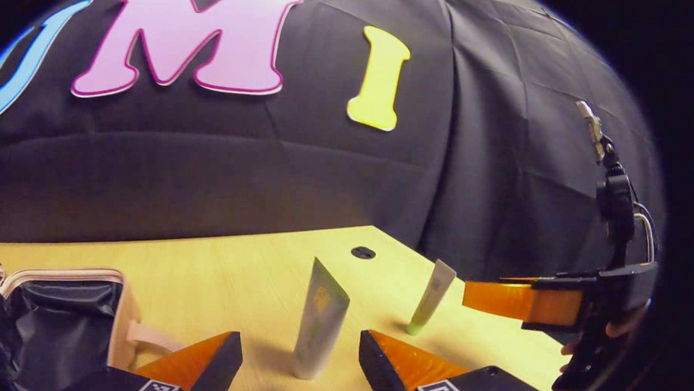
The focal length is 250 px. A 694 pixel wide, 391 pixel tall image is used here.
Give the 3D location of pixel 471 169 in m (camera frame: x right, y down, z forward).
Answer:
(0.407, -0.102, 0.718)

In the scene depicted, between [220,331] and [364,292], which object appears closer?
[220,331]

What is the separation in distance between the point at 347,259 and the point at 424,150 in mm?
415

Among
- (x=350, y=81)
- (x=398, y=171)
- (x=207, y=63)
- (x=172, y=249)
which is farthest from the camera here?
(x=398, y=171)

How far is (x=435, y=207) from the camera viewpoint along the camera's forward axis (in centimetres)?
82.4

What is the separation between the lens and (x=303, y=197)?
0.511m

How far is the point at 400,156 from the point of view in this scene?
2.053ft

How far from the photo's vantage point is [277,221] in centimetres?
50.9

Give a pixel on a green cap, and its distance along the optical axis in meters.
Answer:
(414,329), 0.288 meters

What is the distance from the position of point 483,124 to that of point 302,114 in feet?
1.925

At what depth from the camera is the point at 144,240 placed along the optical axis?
355mm

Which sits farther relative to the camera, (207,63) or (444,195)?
(444,195)

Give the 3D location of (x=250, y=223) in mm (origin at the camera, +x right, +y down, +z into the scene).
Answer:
(-202, 65, 480)

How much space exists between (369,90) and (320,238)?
0.399 metres

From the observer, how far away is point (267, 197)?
1.546ft

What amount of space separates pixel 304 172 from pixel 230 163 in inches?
5.90

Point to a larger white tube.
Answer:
[319,318]

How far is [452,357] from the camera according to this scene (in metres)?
0.245

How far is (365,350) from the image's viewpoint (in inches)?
4.60

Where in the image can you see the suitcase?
(43, 318)
